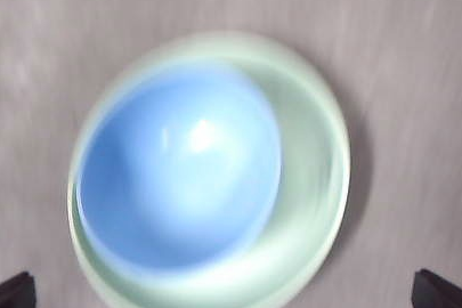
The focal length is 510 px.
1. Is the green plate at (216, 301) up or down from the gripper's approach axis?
Down
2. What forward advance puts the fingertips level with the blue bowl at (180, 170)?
Around 24.3 cm
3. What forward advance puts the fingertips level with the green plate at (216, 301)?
Around 17.8 cm
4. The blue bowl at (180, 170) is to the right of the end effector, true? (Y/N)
N
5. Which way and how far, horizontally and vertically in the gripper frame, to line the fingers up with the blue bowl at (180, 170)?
3.2 cm left / 6.8 cm down
